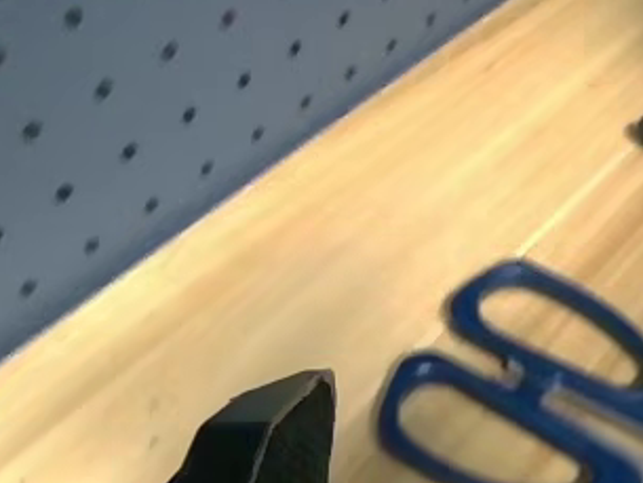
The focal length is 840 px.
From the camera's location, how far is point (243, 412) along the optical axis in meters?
0.085

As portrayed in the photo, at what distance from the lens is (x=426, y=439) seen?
246mm

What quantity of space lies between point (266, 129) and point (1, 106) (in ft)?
0.353

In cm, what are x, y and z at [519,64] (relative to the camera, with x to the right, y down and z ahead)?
(8.6, -7.7, 36.0)

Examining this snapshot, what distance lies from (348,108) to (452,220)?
0.282 feet

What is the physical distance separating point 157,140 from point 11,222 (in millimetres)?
56

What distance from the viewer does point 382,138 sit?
1.106ft

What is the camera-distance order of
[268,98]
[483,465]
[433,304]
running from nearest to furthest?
1. [483,465]
2. [433,304]
3. [268,98]

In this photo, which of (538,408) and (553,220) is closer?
(538,408)

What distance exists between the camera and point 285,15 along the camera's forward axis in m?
0.322

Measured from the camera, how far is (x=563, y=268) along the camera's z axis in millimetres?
284

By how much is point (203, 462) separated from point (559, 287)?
0.213 metres

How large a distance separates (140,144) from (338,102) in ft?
0.304

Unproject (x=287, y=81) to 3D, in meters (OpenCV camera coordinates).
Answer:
(-0.012, -0.062, 0.338)

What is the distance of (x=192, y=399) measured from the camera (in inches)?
10.40

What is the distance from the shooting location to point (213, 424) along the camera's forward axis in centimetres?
8.2

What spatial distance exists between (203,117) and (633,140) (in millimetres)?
166

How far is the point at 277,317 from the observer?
0.282 metres

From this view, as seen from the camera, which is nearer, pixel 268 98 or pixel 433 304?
pixel 433 304

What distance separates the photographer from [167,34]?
28.8cm

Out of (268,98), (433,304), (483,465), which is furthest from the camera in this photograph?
(268,98)

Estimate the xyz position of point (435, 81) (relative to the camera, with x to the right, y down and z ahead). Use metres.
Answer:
(0.049, -0.068, 0.358)
